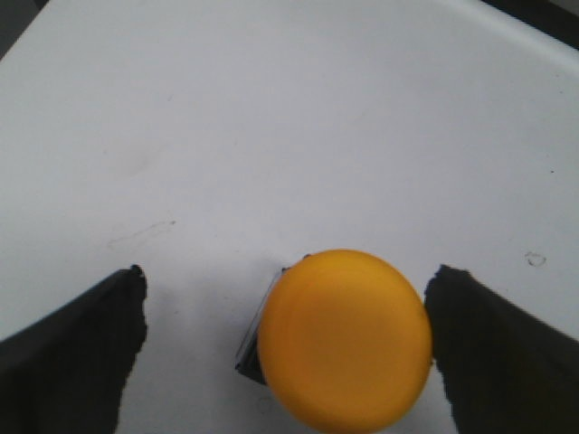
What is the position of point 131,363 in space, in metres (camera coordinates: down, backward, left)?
(0.039, -0.104, 0.037)

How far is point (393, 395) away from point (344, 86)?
142mm

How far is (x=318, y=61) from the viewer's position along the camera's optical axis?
203mm

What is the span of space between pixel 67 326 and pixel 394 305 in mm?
65

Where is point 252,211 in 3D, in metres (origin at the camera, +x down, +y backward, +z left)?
(0.006, -0.177, 0.015)

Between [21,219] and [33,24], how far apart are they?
84 mm

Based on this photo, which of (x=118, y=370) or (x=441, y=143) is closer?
(x=118, y=370)

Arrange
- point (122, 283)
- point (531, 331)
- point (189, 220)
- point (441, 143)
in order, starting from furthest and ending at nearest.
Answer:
point (441, 143)
point (189, 220)
point (122, 283)
point (531, 331)

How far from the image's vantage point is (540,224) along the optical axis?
19.7 cm

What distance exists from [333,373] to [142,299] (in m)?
0.051

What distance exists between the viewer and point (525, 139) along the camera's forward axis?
8.23 inches

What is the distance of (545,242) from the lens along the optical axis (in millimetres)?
195

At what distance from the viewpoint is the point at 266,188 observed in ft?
0.594

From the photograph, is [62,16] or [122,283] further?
[62,16]

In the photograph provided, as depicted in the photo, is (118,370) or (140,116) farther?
(140,116)

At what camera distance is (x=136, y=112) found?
0.181 meters

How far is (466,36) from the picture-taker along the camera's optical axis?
0.221 m

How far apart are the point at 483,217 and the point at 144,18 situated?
0.171m

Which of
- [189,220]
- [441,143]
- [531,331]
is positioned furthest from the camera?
[441,143]

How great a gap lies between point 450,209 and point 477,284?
3.98 inches

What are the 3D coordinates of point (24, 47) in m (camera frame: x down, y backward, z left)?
(-0.061, -0.182, 0.108)

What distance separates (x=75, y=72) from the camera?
7.18 inches

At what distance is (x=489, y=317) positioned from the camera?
8.7 centimetres
